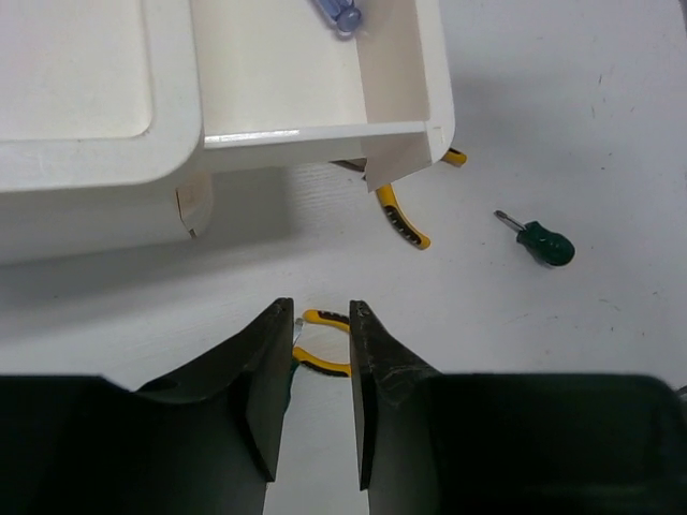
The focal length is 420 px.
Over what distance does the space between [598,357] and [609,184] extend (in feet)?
0.698

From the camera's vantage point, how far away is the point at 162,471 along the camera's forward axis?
0.163ft

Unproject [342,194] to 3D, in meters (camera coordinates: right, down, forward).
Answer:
(0.007, -0.066, 0.416)

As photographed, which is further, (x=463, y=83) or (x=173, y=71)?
(x=463, y=83)

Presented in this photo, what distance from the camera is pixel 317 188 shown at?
40.9cm

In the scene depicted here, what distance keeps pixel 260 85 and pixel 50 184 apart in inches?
5.51

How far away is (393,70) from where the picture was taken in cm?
21.8

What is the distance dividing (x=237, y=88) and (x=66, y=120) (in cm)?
10.9

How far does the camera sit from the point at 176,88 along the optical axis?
0.139 m

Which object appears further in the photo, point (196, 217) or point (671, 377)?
point (671, 377)

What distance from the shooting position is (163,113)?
0.137 metres

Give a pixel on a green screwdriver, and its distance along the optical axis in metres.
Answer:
[542,243], 0.453 metres

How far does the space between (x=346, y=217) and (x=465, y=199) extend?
5.41 inches

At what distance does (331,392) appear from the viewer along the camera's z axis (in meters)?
0.407

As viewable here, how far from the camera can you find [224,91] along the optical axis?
22.7cm

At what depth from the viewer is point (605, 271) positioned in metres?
0.509

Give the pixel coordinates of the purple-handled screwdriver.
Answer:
[338,14]

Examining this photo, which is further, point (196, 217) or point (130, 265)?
point (130, 265)

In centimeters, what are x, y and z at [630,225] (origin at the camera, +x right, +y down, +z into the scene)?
(37.0, -4.5, 52.2)
